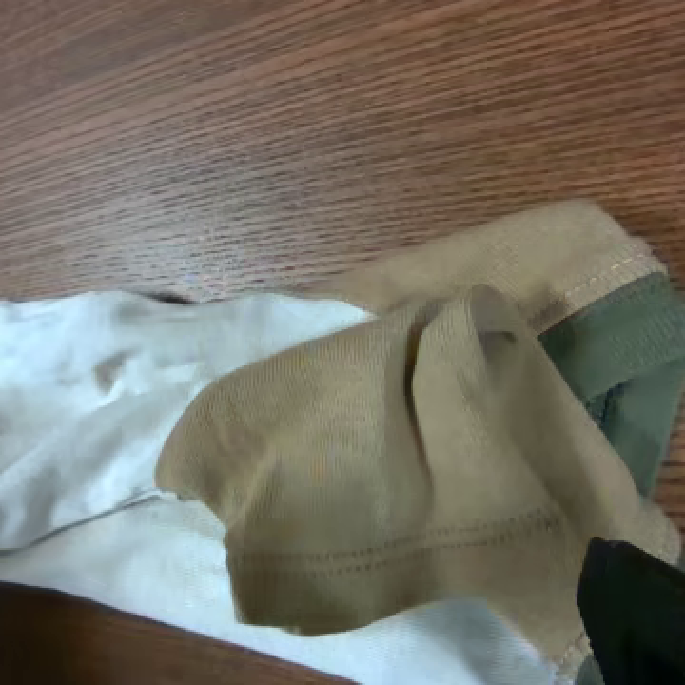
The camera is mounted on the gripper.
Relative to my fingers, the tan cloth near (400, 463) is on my right.
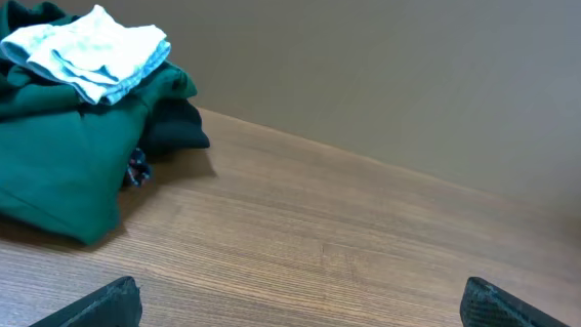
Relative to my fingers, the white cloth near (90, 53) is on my left.
